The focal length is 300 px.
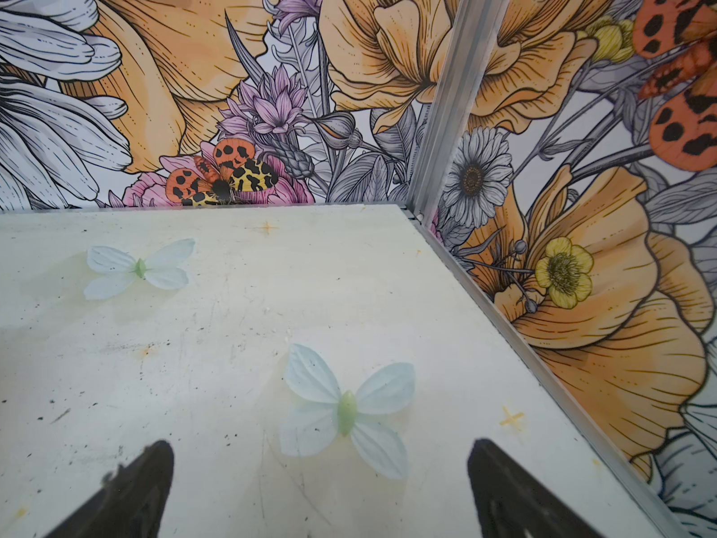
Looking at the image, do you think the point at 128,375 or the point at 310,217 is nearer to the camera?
the point at 128,375

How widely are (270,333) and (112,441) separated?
123 millimetres

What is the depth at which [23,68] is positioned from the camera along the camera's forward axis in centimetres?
27.8

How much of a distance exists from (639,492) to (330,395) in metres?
0.21

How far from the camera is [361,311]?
0.943 ft

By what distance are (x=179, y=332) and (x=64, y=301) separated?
4.37 inches

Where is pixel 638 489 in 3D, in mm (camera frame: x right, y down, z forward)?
(181, 135, 215)

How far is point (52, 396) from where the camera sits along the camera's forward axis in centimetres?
17.5

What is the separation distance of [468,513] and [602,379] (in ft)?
0.65

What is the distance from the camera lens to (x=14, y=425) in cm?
15.8

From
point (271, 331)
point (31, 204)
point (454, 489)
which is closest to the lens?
point (454, 489)

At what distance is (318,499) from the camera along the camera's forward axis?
16.8 centimetres

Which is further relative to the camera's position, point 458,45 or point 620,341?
point 458,45

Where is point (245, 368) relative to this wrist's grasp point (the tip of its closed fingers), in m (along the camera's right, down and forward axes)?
(-0.076, 0.018, 0.129)

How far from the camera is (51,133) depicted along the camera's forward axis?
31.5 cm

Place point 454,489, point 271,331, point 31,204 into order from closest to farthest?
point 454,489, point 271,331, point 31,204

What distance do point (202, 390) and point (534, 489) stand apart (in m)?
0.20

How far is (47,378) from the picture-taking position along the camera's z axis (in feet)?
0.60

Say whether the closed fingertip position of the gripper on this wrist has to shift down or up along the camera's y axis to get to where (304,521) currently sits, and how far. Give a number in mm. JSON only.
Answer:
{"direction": "down", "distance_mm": 77}

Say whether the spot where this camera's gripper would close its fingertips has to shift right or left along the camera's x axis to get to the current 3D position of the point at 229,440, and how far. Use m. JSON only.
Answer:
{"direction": "left", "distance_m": 0.071}

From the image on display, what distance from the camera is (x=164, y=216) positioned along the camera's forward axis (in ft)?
1.13

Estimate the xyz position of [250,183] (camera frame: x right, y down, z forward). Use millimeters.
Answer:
(-160, -116, 426)

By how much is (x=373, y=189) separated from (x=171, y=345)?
37.2 centimetres

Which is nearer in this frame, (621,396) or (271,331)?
(271,331)

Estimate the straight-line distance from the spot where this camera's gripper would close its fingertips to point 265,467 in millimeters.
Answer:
111

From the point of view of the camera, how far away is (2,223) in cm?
28.7

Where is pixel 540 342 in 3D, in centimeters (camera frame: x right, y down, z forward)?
(19.5, 7.6, 35.2)
